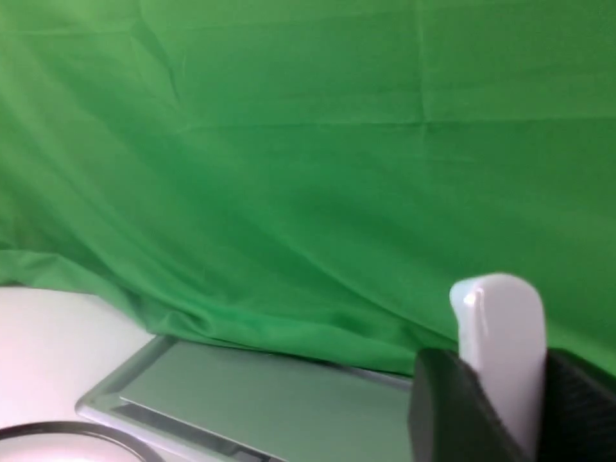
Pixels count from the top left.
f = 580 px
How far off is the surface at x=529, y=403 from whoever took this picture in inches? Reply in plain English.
4.1 inches, roughly.
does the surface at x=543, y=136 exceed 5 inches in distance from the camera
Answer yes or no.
yes
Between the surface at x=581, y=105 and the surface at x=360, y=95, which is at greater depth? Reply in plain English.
The surface at x=360, y=95, by depth.
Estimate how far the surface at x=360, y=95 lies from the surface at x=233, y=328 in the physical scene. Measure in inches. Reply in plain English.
Close to 7.1 inches.
